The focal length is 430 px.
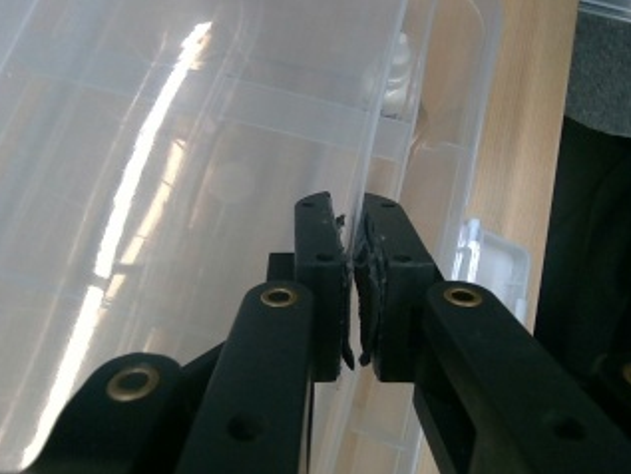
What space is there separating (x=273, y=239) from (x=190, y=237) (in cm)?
4.6

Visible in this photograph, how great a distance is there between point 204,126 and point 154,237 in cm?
6.9

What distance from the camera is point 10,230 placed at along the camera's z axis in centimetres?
23.0

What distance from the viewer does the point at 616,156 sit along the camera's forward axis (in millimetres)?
350

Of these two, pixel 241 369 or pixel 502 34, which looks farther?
pixel 502 34

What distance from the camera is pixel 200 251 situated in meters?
0.24

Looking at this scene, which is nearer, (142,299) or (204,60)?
(142,299)

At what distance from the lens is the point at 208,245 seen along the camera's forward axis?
0.776ft

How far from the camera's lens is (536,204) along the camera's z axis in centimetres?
28.5

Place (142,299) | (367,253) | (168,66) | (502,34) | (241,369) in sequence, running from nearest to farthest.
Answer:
(241,369)
(367,253)
(142,299)
(168,66)
(502,34)

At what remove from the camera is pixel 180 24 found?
25.4cm

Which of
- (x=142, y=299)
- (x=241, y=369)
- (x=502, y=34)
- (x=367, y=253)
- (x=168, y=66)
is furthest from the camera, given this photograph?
(x=502, y=34)

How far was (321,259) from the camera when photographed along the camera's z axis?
8.9 centimetres

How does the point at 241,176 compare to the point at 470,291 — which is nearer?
the point at 470,291

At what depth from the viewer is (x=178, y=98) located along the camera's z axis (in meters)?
0.25

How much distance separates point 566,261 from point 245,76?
0.24 metres

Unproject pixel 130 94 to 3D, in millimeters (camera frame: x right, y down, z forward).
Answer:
(-107, -82, 247)

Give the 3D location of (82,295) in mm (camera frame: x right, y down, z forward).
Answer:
(-124, 31, 228)

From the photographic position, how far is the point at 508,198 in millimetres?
286

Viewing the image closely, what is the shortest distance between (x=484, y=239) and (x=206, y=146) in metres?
0.16

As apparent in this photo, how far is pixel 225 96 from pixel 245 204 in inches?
2.57

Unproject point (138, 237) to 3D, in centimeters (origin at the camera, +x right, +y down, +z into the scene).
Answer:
(-9.7, 0.1, 23.4)

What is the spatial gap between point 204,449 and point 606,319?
0.29m
